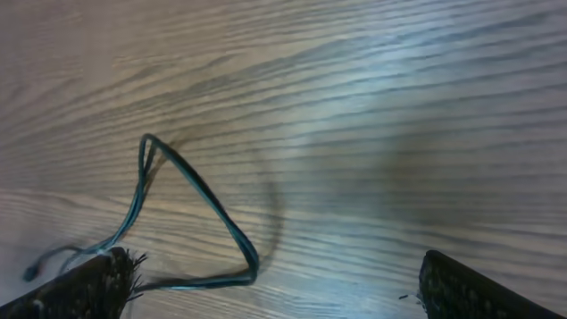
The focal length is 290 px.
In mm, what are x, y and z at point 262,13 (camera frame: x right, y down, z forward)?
(-15, -103, 204)

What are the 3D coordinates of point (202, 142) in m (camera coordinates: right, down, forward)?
(-0.067, -0.014, 0.240)

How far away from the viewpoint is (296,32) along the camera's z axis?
198mm

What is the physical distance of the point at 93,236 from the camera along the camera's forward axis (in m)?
0.308

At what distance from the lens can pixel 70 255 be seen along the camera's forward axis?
32.8 cm

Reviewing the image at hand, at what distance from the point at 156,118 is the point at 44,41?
15.7 centimetres

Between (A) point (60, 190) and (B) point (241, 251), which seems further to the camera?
(A) point (60, 190)

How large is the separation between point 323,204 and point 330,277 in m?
0.058

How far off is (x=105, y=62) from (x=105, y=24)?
33mm

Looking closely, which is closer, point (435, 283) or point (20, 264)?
point (435, 283)

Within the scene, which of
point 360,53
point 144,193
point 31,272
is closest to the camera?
point 360,53

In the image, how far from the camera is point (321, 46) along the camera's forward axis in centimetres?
19.4

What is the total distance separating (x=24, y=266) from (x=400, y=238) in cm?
45.1

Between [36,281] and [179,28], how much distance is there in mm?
372

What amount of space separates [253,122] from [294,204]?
0.069 meters

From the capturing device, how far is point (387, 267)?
203 mm

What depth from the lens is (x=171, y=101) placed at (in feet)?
0.797

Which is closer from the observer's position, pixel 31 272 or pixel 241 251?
pixel 241 251

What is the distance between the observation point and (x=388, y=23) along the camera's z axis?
0.178 metres

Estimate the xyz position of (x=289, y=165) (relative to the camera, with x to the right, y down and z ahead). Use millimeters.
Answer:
(5, 5, 216)

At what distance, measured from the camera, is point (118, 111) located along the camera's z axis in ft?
0.873

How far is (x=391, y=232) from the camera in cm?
19.9

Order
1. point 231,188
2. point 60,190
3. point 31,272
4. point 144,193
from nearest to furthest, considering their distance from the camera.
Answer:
point 231,188 < point 144,193 < point 60,190 < point 31,272
